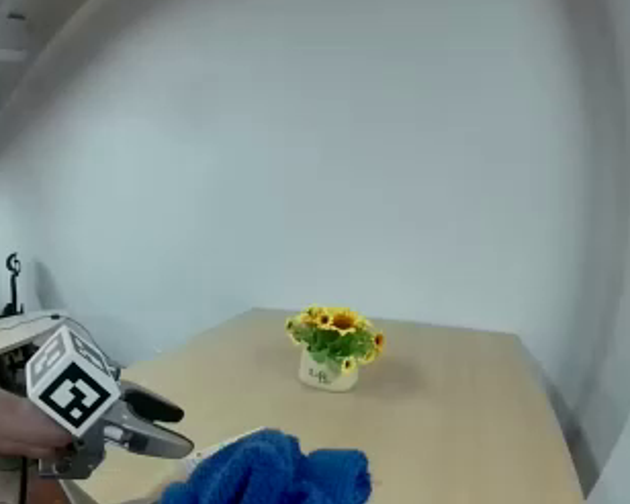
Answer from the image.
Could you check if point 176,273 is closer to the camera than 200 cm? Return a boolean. true
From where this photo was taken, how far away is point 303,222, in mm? 1173 mm
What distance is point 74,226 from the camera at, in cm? 174.6 cm
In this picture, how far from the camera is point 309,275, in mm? 1188 mm
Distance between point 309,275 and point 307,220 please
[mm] 203 mm
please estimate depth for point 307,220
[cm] 116.7 cm
